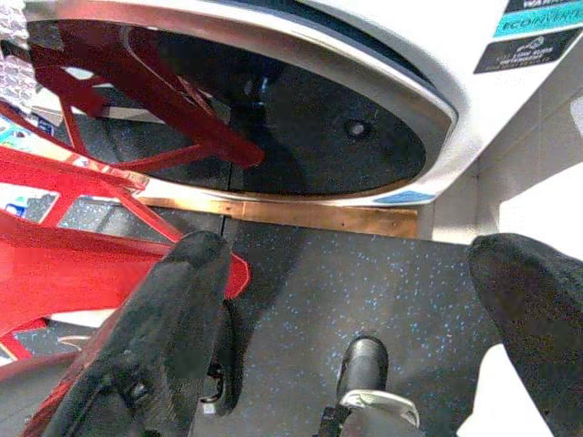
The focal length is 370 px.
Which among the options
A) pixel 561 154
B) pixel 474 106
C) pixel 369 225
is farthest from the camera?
pixel 369 225

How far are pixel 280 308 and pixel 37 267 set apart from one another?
393mm

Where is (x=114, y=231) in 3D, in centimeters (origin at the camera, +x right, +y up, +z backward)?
(-34.4, -3.4, -69.6)

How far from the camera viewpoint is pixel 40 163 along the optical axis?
1.694 feet

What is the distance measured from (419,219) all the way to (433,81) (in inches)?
18.59

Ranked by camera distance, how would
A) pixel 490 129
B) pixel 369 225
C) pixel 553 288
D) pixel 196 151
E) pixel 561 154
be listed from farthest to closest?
1. pixel 369 225
2. pixel 196 151
3. pixel 561 154
4. pixel 490 129
5. pixel 553 288

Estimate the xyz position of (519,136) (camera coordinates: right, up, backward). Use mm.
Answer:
(315, 109, -508)

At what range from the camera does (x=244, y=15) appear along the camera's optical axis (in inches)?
6.73

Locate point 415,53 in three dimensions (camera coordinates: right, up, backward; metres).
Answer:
(0.069, 0.091, -0.207)

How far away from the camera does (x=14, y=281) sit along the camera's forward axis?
286 millimetres

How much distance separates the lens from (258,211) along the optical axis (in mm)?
696

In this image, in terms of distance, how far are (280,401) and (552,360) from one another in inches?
23.92

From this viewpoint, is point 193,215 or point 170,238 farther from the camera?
point 193,215

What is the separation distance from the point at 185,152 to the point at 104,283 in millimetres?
238

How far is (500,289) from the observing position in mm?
88

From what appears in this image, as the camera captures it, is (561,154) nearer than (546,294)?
No

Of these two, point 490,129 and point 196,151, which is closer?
point 490,129

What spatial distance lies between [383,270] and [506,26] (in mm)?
457

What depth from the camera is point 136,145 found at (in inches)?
21.66

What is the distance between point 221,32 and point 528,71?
18.8 centimetres

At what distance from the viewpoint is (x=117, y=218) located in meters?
0.702

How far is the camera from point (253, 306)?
0.634 meters

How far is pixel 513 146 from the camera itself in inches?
21.01
